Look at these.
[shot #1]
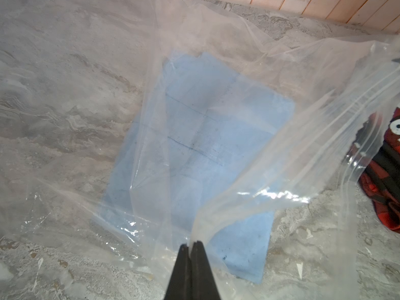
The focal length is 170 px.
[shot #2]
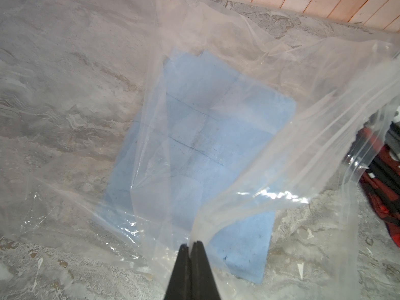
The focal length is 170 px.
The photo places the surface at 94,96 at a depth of 24.9 centimeters.
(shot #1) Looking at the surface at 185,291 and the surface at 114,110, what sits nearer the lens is the surface at 185,291.
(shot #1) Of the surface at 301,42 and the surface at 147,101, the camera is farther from the surface at 301,42.
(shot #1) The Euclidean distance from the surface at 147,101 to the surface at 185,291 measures 24.9 centimeters.
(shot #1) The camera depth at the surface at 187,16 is 34.2 centimeters.
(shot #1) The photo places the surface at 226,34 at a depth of 34.9 centimeters.
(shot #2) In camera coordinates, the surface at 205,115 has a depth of 27.1 centimeters.
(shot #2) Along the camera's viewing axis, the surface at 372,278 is 25.9 centimeters out.
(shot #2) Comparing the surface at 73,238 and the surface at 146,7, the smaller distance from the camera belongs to the surface at 73,238.
